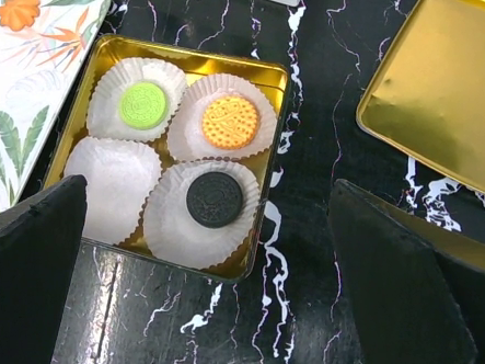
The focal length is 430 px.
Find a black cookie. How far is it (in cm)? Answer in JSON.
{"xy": [216, 197], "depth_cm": 34.7}
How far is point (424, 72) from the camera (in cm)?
37.3
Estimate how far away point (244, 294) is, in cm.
33.9
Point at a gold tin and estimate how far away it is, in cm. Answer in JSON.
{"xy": [459, 95], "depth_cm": 36.3}
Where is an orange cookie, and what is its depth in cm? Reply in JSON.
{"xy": [230, 118], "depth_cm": 36.8}
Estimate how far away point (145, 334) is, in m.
0.34
